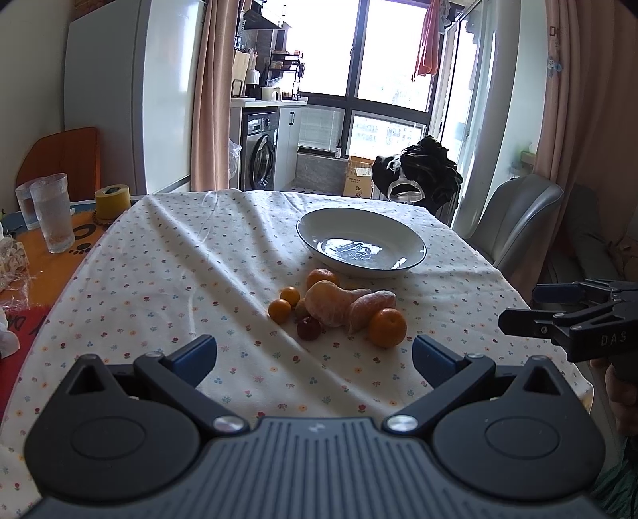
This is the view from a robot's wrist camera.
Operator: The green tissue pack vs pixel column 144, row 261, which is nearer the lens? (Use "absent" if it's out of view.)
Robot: absent
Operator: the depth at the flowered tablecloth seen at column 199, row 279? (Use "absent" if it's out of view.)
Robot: Approximately 14.4in.
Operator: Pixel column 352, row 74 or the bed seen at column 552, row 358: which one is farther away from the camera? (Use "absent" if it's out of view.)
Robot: absent
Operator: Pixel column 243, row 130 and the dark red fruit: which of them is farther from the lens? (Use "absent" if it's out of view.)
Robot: Pixel column 243, row 130.
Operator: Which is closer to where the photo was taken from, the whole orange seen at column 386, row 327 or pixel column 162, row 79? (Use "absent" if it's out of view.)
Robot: The whole orange seen at column 386, row 327.
